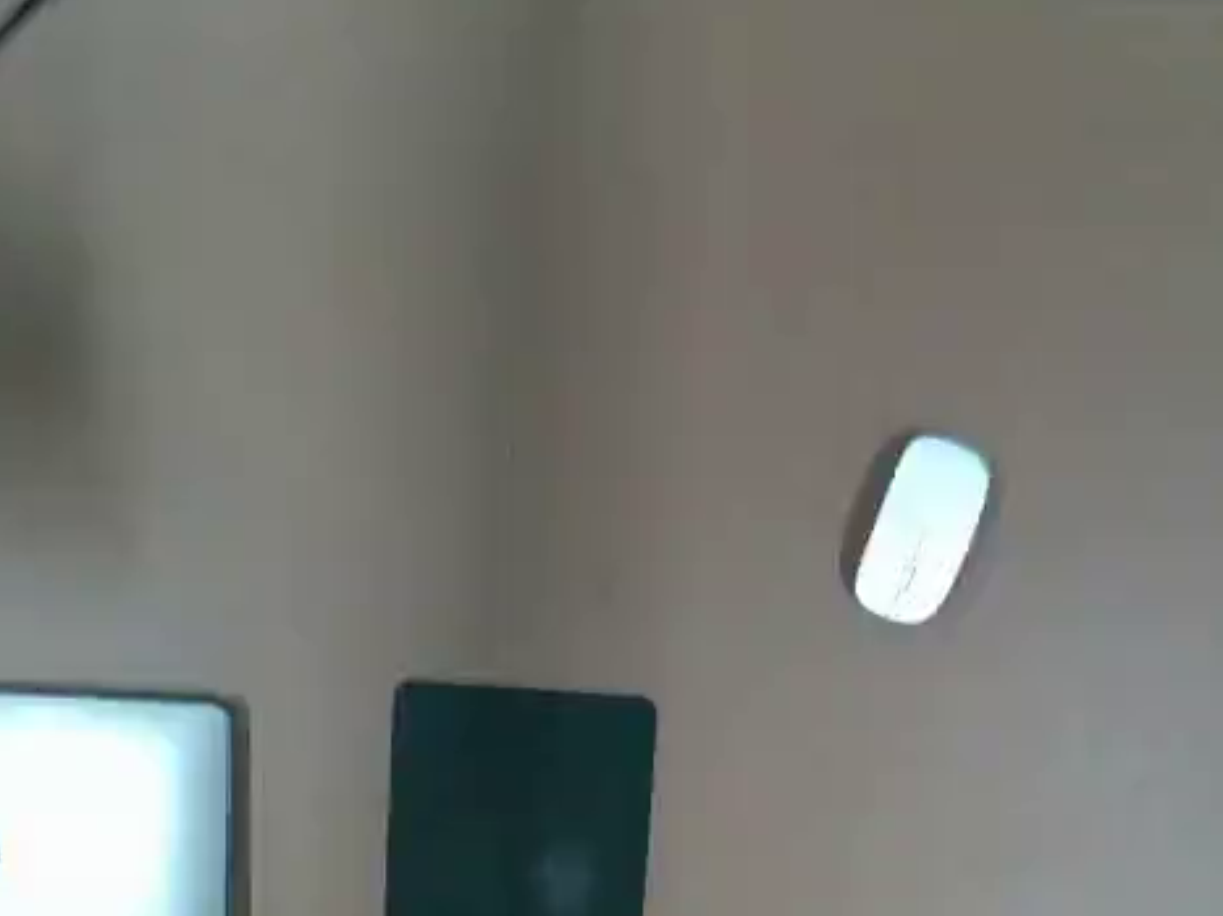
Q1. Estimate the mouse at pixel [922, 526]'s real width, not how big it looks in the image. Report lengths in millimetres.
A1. Best guess: 61 mm.

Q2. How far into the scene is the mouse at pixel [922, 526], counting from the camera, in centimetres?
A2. Roughly 60.6 cm.

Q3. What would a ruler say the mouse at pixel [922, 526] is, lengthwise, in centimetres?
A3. I make the mouse at pixel [922, 526] about 11.4 cm.

